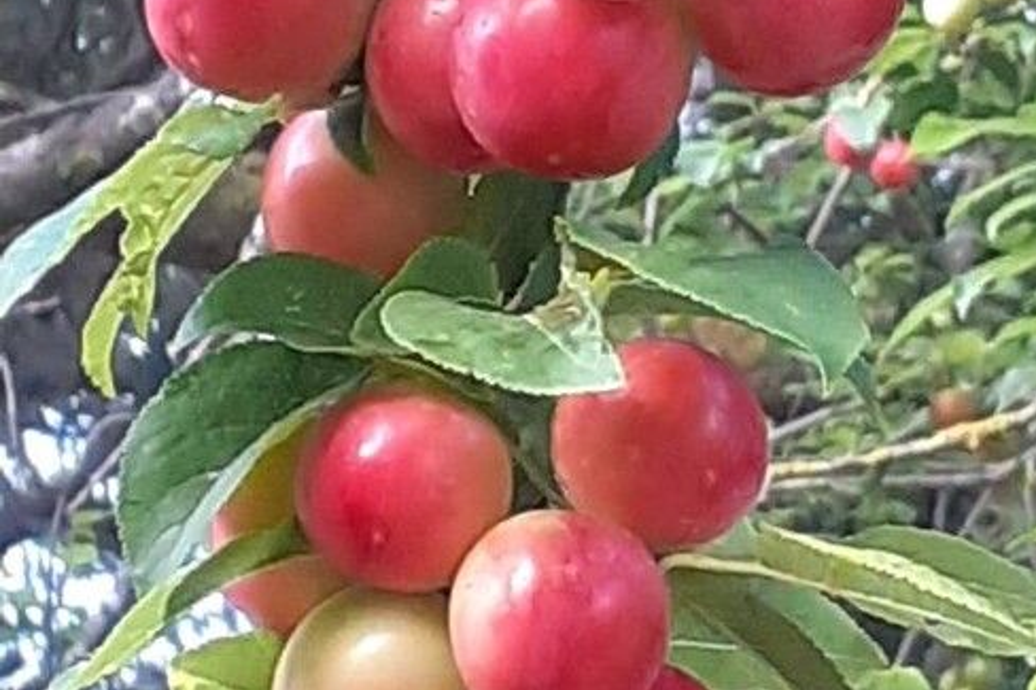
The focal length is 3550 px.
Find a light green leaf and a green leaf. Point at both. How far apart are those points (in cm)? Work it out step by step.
Light green leaf: at (741, 294), depth ≈ 43.9 cm
Green leaf: at (939, 593), depth ≈ 44.3 cm
Offset across the image ≈ 4.5 cm
Depth offset = 44.3 − 43.9 = 0.4 cm
Straight-line distance = √(offset across the image² + depth offset²) = √(4.5² + 0.4²) = 4.5 cm
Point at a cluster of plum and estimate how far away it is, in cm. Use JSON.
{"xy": [536, 5], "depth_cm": 44.2}
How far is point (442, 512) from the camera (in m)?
0.446
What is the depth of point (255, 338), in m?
0.467
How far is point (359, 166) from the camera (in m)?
0.476
